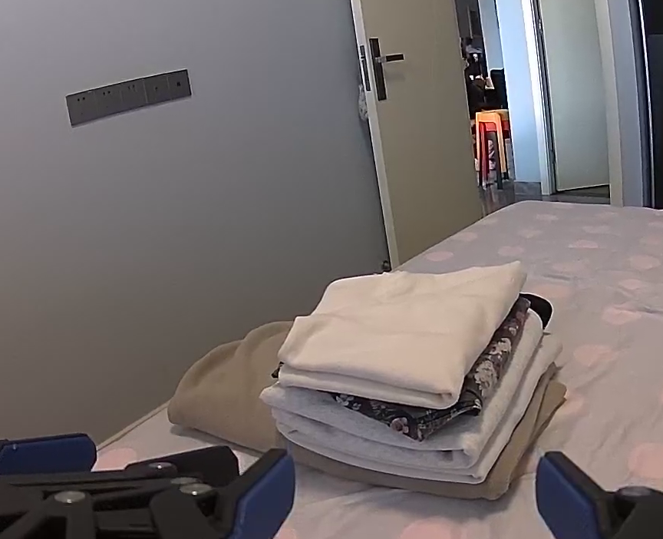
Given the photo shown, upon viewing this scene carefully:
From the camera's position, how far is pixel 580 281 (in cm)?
109.5

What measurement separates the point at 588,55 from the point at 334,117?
211.5cm

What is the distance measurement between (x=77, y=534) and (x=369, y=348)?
0.512 meters

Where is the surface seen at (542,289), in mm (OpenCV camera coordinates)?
(416, 35, 1085)

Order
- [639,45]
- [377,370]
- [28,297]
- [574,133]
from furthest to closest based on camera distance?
[574,133] → [639,45] → [28,297] → [377,370]

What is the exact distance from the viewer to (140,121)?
169.7cm

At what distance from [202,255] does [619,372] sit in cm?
145.3

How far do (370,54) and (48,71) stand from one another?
1253 mm

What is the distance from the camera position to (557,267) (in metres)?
1.179

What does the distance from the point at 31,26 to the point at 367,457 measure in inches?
59.92

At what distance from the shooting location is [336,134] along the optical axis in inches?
88.16

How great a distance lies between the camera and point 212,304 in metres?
1.959

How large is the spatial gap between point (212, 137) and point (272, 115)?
259 mm

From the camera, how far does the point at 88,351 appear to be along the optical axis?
1655 millimetres

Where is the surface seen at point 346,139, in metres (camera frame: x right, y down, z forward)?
(0.051, -0.526, 2.283)

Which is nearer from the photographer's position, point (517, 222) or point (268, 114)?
point (517, 222)

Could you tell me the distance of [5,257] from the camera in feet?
4.747

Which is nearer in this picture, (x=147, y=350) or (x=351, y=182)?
(x=147, y=350)

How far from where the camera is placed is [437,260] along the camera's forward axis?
1383 millimetres

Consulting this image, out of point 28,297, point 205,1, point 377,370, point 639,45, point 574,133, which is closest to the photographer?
point 377,370

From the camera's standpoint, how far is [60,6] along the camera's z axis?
4.721ft

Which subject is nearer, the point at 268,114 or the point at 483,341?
the point at 483,341

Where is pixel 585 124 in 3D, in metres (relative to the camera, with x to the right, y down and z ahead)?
(1.651, -1.002, 3.476)
